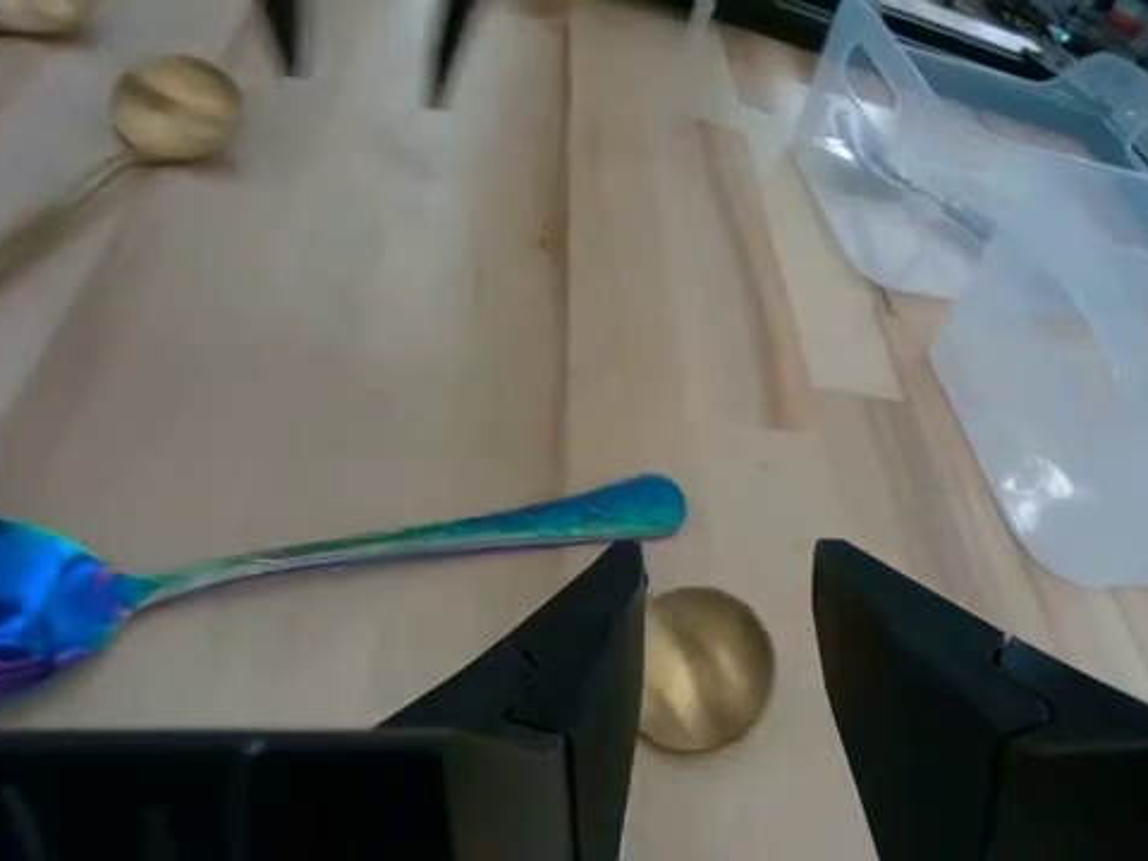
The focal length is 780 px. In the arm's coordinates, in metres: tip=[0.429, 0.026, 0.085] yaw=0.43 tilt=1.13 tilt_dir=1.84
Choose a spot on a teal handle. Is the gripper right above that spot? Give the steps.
Teal handle: at (637, 505)
Spot straight below the gripper: (577, 789)
Gap right in the image ≈ 0.010 m
Gap up in the image ≈ 0.079 m
Image right, in the arm's axes = (cos(yaw), sin(yaw)) = (cos(0.43), sin(0.43)) = (0.909, 0.417)
Image up, in the arm's axes = (-sin(yaw), cos(yaw)) = (-0.417, 0.909)
Move = gap right * image right + gap up * image up = 0.010 * (0.909, 0.417) + 0.079 * (-0.417, 0.909) = (-0.024, 0.076) m
Target = tip + move = (0.429, 0.026) + (-0.024, 0.076) = (0.405, 0.102) m
Length of the move = sqrt((-0.024)^2 + 0.076^2) = 0.080 m
Lined up (within 0.02 m)? 0.080 >= 0.02, so no
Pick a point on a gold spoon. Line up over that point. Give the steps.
Gold spoon: at (706, 694)
Spot straight below the gripper: (577, 789)
Gap right in the image ≈ 0.027 m
Gap up in the image ≈ 0.021 m
Image right, in the arm's axes = (cos(yaw), sin(yaw)) = (cos(0.43), sin(0.43)) = (0.909, 0.417)
Image up, in the arm's axes = (-sin(yaw), cos(yaw)) = (-0.417, 0.909)
Move = gap right * image right + gap up * image up = 0.027 * (0.909, 0.417) + 0.021 * (-0.417, 0.909) = (0.016, 0.030) m
Target = tip + move = (0.429, 0.026) + (0.016, 0.030) = (0.445, 0.056) m
Length of the move = sqrt(0.016^2 + 0.030^2) = 0.034 m
Lined up before moving (within 0.02 m)? 0.034 >= 0.02, so no
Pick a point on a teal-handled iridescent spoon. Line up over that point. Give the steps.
Teal-handled iridescent spoon: at (20, 601)
Spot straight below the gripper: (577, 789)
Gap right in the image ≈ -0.115 m
Gap up in the image ≈ 0.015 m
Image right, in the arm's axes = (cos(yaw), sin(yaw)) = (cos(0.43), sin(0.43)) = (0.909, 0.417)
Image up, in the arm's axes = (-sin(yaw), cos(yaw)) = (-0.417, 0.909)
Move = gap right * image right + gap up * image up = -0.115 * (0.909, 0.417) + 0.015 * (-0.417, 0.909) = (-0.111, -0.034) m
Target = tip + move = (0.429, 0.026) + (-0.111, -0.034) = (0.318, -0.008) m
Length of the move = sqrt((-0.111)^2 + (-0.034)^2) = 0.116 m
Lined up before moving (within 0.02 m)? 0.116 >= 0.02, so no
